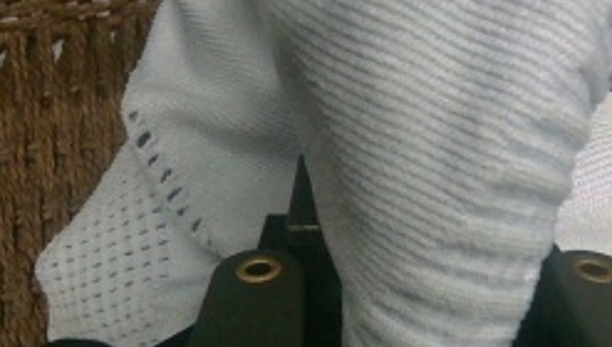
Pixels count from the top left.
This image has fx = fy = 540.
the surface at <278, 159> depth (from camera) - 10.7 cm
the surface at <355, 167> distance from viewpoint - 6.7 cm
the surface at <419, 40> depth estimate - 6.1 cm
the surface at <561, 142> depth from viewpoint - 6.4 cm
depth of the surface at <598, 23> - 6.3 cm
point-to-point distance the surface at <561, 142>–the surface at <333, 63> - 3.0 cm
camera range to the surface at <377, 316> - 6.9 cm
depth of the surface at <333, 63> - 6.5 cm
